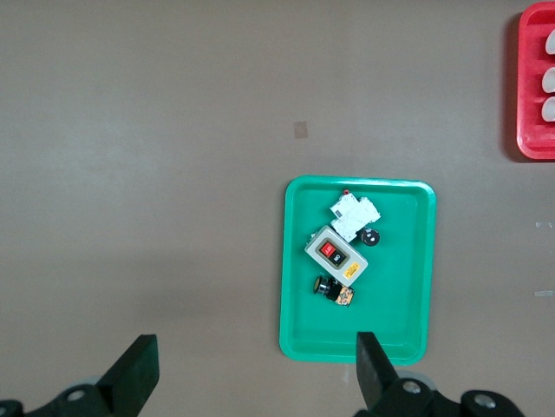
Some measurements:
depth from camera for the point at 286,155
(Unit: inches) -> About 24.1 inches from the camera.
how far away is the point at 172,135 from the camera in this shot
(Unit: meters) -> The camera is 0.613 meters from the point at 172,135.
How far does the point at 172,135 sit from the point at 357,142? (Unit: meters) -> Around 0.338 meters, point to point.
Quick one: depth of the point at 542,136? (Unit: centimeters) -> The depth is 59.5 centimeters.
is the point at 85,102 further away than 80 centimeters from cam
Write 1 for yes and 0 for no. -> 0
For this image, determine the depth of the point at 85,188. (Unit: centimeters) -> 62.2 centimeters from the camera.
